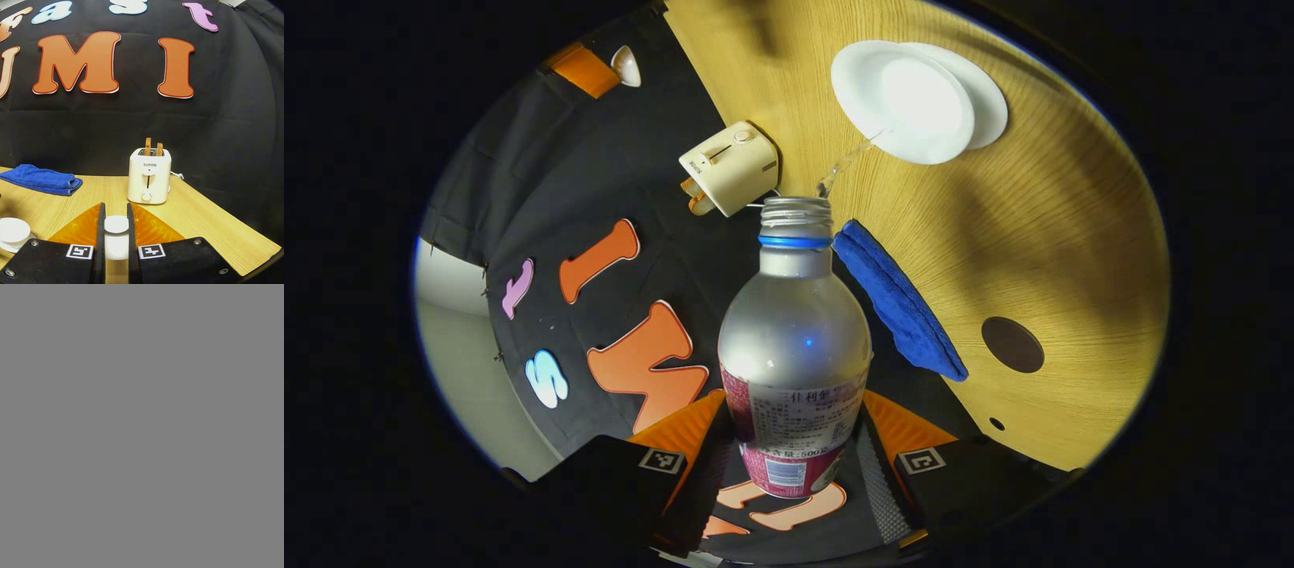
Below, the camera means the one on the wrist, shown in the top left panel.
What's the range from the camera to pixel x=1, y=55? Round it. Roughly 0.44 m from the viewpoint.
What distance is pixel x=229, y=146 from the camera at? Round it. 0.64 m from the camera.
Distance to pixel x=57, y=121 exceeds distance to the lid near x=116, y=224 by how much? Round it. Depth difference is 0.49 m.
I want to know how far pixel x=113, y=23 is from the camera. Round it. The camera is 0.51 m from pixel x=113, y=23.
